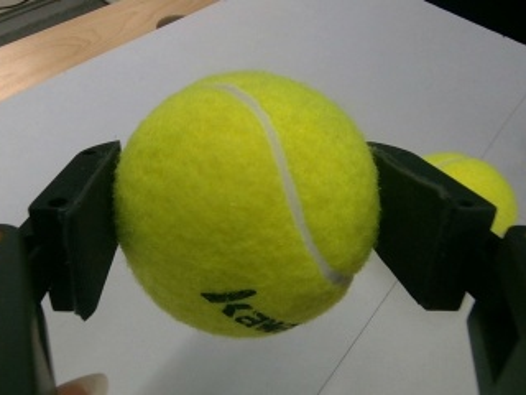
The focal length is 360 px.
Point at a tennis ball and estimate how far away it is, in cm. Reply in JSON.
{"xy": [245, 183], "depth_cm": 5.9}
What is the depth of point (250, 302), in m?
0.064
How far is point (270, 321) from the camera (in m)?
0.068
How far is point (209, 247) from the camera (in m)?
0.060
